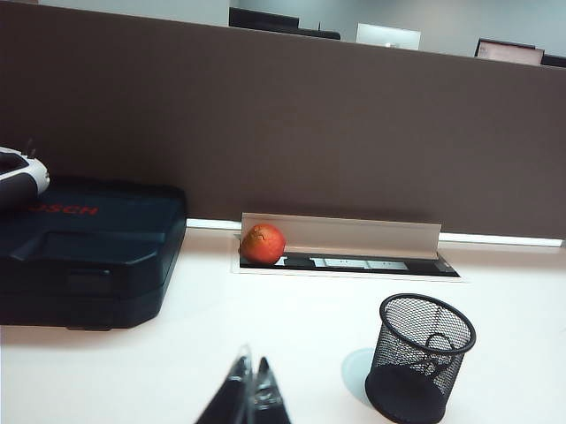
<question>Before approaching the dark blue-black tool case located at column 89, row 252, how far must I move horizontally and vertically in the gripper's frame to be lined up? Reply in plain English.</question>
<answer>You'd move 219mm to the left and 178mm down.</answer>
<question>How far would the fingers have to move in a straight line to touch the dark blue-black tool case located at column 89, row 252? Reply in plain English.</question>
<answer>The dark blue-black tool case is 417mm away.</answer>
